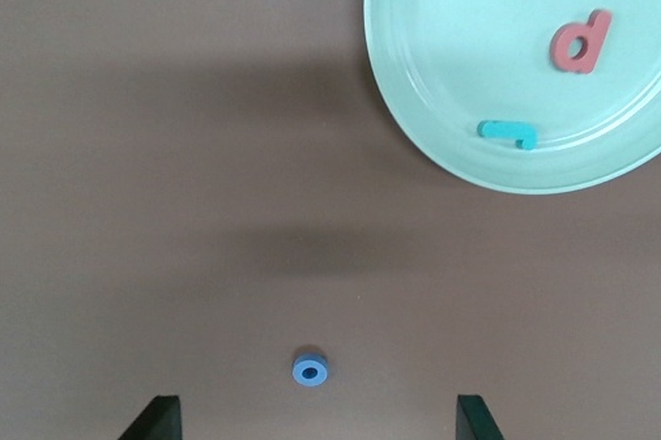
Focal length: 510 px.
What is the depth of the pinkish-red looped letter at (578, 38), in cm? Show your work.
Physical span: about 2.6 cm
Edge pixels: (557, 31), (602, 46)
Apparent span = sqrt((602 - 557)^2 + (46 - 31)^2) = 47 px
Depth = focal length * physical span / apparent span = 510 * 2.6 / 47 = 28.2 cm
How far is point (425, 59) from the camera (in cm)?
26.2
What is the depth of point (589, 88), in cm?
27.6
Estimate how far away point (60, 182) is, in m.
0.293
